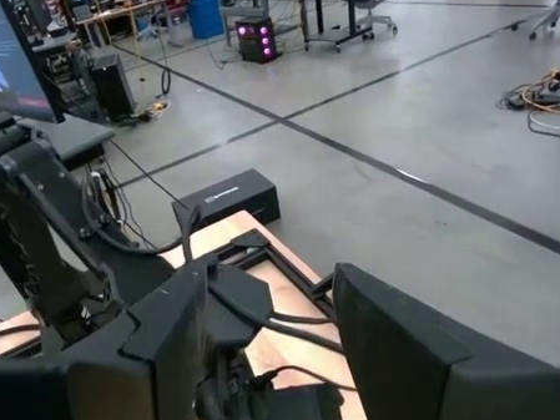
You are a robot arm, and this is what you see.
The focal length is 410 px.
Of the point at (x=338, y=115) and the point at (x=130, y=322), is the latter farther from the camera?
A) Yes B) No
=> B)
Relative to the camera, is the point at (x=147, y=333) nearer than the point at (x=384, y=138)?
A) Yes B) No
=> A)
Distance of the point at (x=242, y=161) from the lens?
A) 3.01 meters B) 0.65 meters C) 1.40 meters
=> A)
